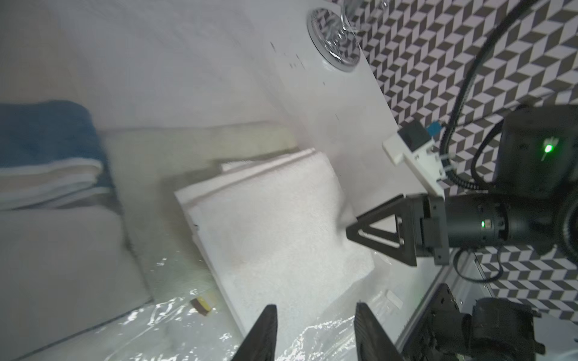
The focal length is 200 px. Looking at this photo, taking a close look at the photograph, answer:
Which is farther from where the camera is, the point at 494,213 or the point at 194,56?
the point at 194,56

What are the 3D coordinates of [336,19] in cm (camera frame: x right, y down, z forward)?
(9.1, -38.3, 49.1)

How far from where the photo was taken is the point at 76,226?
178 mm

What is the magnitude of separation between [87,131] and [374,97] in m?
0.571

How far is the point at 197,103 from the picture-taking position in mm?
270

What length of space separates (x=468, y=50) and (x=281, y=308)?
593 millimetres

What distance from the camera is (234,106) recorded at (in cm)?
30.1

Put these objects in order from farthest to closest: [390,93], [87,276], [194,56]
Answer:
1. [390,93]
2. [194,56]
3. [87,276]

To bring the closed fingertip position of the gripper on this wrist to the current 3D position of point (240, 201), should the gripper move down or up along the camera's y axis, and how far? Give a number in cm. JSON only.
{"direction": "up", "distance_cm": 3.7}

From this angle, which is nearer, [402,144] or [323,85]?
[402,144]

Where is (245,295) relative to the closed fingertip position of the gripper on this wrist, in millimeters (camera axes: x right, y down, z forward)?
(-47, 41, 85)

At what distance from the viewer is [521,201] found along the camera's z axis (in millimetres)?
193

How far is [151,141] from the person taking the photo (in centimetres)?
22.1

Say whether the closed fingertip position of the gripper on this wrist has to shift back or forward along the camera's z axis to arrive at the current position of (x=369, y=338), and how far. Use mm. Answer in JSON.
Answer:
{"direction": "back", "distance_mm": 26}

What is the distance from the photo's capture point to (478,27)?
41.6 centimetres

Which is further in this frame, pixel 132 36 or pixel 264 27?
pixel 264 27

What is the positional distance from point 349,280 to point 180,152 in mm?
246

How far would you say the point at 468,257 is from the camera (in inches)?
20.33

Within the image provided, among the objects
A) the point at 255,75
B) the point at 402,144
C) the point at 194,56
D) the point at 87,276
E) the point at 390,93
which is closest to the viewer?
the point at 87,276

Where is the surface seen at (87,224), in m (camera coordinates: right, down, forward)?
(-0.190, 0.031, 0.182)

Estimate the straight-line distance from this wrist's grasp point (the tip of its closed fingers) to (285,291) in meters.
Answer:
0.119

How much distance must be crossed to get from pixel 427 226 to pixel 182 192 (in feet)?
0.759

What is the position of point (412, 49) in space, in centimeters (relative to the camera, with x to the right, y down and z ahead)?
(28.3, -32.1, 50.3)

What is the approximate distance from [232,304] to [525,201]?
0.284 meters

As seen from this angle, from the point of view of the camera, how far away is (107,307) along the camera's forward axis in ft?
0.572

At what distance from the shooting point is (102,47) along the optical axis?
229 mm

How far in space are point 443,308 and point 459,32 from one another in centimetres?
54.3
